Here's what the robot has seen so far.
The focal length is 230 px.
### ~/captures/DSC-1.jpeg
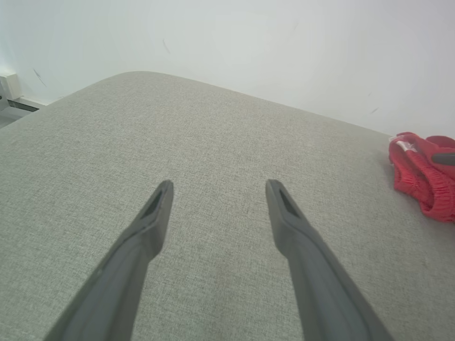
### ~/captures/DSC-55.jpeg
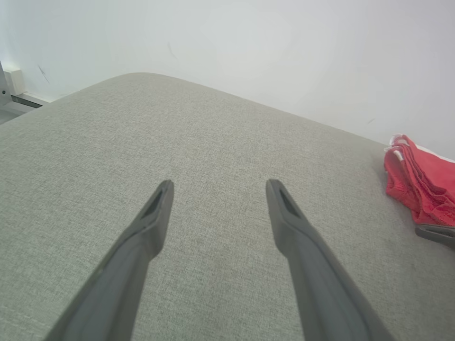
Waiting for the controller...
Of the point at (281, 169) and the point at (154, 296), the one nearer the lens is the point at (154, 296).
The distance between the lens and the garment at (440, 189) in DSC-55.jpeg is 10.0 inches.
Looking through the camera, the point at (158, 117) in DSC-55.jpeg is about 13.2 inches away.
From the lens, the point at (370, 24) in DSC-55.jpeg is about 21.0 inches away.
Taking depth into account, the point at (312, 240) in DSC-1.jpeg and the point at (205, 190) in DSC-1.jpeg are 6.7 inches apart.
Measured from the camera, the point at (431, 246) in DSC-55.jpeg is 9.9 inches away.
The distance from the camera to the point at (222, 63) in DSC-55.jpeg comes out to 25.1 inches.
